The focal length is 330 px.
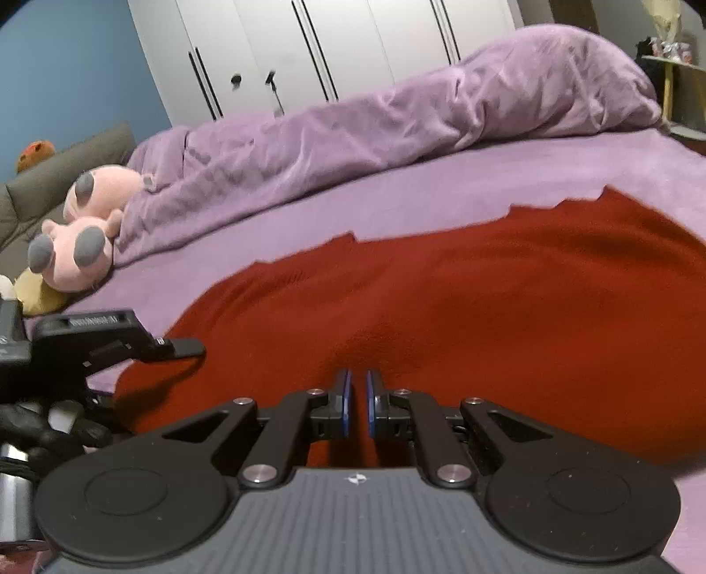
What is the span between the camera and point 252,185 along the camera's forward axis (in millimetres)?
623

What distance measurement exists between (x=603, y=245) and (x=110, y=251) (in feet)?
3.42

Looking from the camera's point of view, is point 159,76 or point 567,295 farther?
point 159,76

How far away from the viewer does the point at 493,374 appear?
15.4 cm

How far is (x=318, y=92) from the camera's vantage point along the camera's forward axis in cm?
177.9

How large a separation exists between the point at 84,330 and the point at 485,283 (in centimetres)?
26.3

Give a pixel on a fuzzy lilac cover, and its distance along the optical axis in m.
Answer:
[397, 194], 0.446 m

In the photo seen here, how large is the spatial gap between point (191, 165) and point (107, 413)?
0.93 meters

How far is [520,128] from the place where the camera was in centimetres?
48.4

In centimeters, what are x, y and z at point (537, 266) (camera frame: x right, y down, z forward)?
(12.2, -2.3, 19.8)

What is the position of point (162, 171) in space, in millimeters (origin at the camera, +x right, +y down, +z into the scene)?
(-610, -405, 840)

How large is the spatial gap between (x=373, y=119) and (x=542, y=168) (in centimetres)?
32.9

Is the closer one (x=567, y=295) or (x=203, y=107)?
(x=567, y=295)

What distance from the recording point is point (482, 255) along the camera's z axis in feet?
0.74

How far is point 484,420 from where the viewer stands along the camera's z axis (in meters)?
0.08

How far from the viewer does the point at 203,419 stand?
2.99 inches

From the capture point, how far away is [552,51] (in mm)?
398

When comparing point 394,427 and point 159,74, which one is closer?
point 394,427
